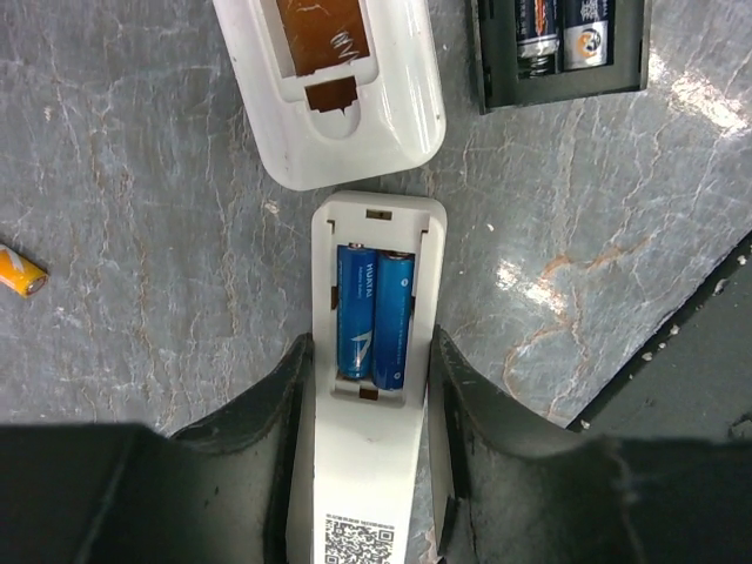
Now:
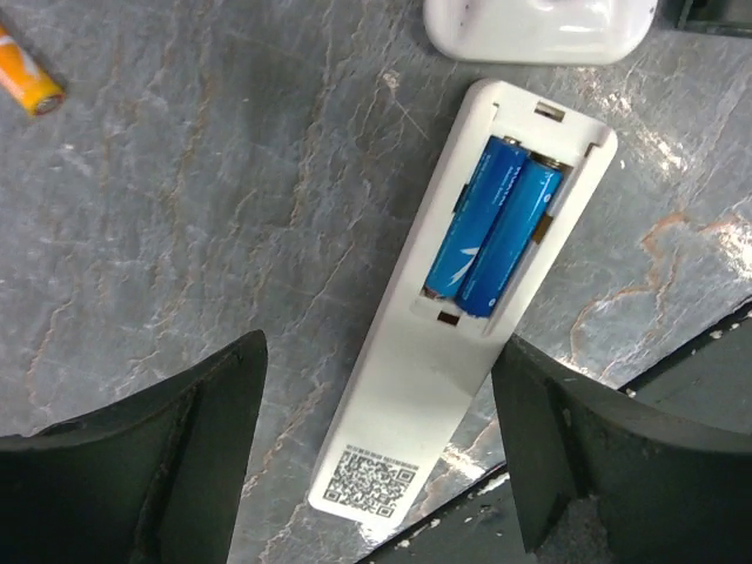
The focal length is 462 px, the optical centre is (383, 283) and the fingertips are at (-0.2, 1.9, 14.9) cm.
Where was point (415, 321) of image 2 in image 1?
[340, 404]
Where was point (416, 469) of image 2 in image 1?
[392, 528]
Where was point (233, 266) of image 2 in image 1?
[202, 374]
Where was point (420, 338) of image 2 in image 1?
[350, 417]
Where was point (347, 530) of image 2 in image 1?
out of view
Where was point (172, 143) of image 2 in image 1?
[129, 291]
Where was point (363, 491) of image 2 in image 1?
[356, 553]
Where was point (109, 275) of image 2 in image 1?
[115, 397]
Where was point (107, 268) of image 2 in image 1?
[112, 392]
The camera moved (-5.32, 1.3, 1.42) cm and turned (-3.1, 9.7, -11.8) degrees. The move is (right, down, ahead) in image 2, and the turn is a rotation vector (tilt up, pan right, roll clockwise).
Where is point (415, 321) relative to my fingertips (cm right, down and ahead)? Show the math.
Same point in image 1: (340, 404)
Lens distortion: small
Corrected for the turn = (340, 404) rotated by (3.1, -9.7, 11.8) degrees = (238, 362)
Parallax in x = 238 - 415 = -177 px
Pixels from centre = 238 - 383 = -145 px
Depth = (focal length * move right - pixels from centre * move ahead) / parallax = (462 * (-5.32) - (-145) * 1.42) / (-177) = (-2457.84 - (-205.9)) / (-177) = -2251.94 / (-177) = 12.7 cm
Right of the camera = (x - centre x) * depth / focal length = (415 - 383) * 12.7 / 462 = 0.9 cm
Down from the camera = (y - centre y) * depth / focal length = (321 - 283) * 12.7 / 462 = 1.0 cm
From the fingertips = (right, down, depth) - fingertips = (0.9, 1.0, 12.7) - (-0.2, 1.9, 14.9) = (1.1, -0.9, -2.2) cm
Would closing now pinch that exact spot? no
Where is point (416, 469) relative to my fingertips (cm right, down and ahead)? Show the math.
Same point in image 1: (392, 528)
Lens distortion: small
Corrected for the turn = (392, 528) rotated by (3.1, -9.7, 11.8) degrees = (267, 490)
Parallax in x = 267 - 416 = -149 px
Pixels from centre = 267 - 383 = -116 px
Depth = (focal length * move right - pixels from centre * move ahead) / parallax = (462 * (-5.32) - (-116) * 1.42) / (-149) = (-2457.84 - (-164.72)) / (-149) = -2293.12 / (-149) = 15.4 cm
Right of the camera = (x - centre x) * depth / focal length = (416 - 383) * 15.4 / 462 = 1.1 cm
Down from the camera = (y - centre y) * depth / focal length = (469 - 283) * 15.4 / 462 = 6.2 cm
From the fingertips = (right, down, depth) - fingertips = (1.1, 6.2, 15.4) - (-0.2, 1.9, 14.9) = (1.3, 4.3, 0.5) cm
Would closing now pinch that exact spot? no
